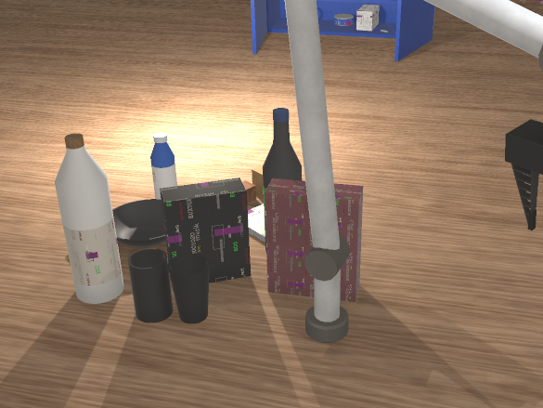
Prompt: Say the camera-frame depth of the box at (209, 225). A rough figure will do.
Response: 1.3 metres

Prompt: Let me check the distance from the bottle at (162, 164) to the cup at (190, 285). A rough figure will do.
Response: 0.5 metres

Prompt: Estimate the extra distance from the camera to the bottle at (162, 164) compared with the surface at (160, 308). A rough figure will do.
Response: 0.3 metres

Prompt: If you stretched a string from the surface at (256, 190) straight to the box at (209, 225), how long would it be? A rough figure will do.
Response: 0.4 metres

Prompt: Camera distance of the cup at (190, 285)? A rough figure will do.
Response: 1.2 metres

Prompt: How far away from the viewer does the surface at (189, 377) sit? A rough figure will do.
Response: 1.1 metres

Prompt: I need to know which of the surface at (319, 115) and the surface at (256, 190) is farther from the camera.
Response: The surface at (256, 190)

